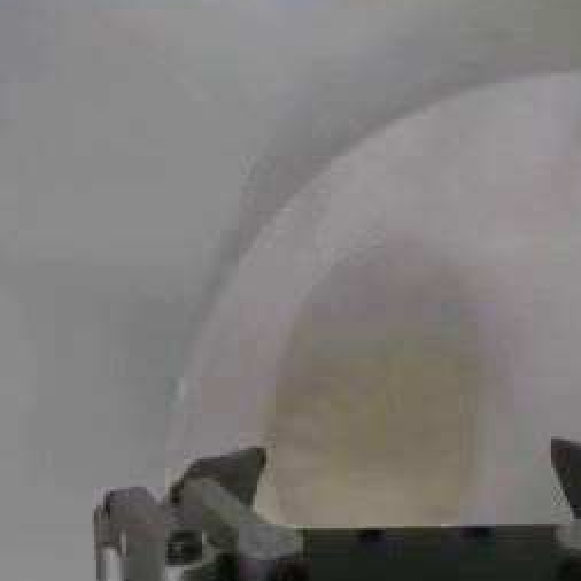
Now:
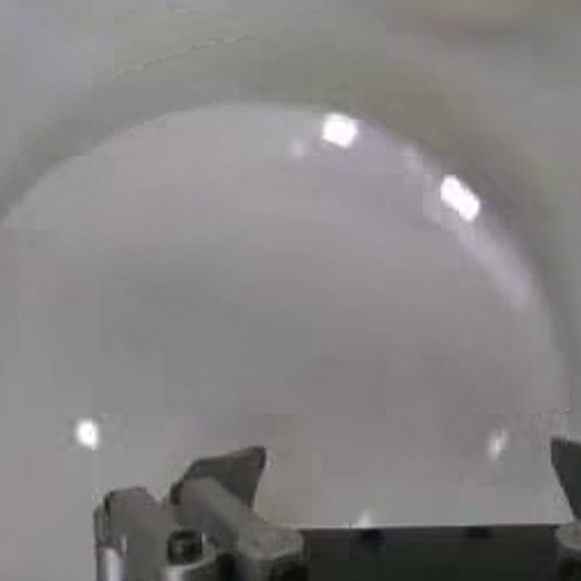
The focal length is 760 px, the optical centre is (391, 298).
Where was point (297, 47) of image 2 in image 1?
out of view
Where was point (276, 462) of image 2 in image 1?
out of view
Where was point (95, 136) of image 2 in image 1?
[360, 128]
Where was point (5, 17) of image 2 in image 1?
out of view
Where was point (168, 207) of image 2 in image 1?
[459, 219]
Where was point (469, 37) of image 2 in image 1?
out of view
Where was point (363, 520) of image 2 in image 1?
out of view
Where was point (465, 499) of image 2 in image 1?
out of view
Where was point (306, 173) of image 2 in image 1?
out of view
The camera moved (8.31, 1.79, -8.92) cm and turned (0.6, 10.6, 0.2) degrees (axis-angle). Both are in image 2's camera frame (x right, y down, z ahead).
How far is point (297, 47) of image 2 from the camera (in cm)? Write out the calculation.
In image 1: out of view, so can't triangulate
Estimated depth ≈ 40.5 cm
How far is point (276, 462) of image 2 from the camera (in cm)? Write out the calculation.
In image 1: out of view, so can't triangulate
Estimated depth ≈ 38.9 cm
